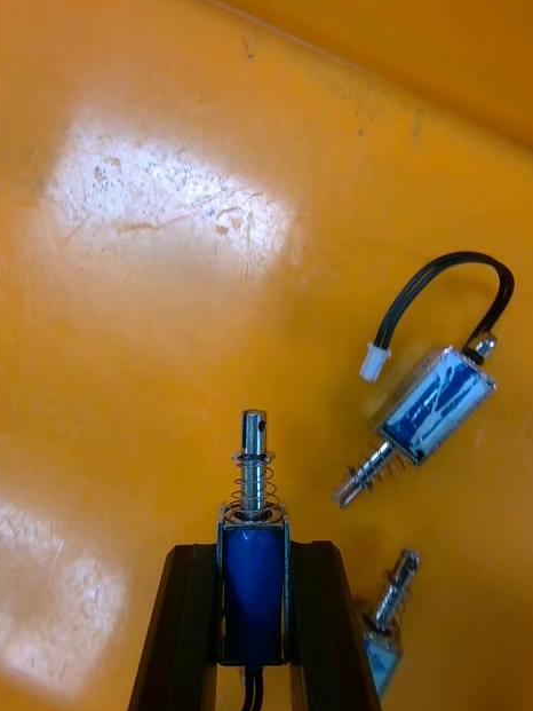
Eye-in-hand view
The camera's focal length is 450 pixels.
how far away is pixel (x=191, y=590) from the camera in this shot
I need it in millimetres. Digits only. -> 86
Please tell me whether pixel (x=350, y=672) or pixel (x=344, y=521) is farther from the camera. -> pixel (x=344, y=521)
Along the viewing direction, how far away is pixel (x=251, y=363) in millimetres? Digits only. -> 132
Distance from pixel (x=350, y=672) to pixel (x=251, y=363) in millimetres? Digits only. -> 80
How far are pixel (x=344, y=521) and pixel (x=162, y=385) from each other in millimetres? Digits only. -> 67
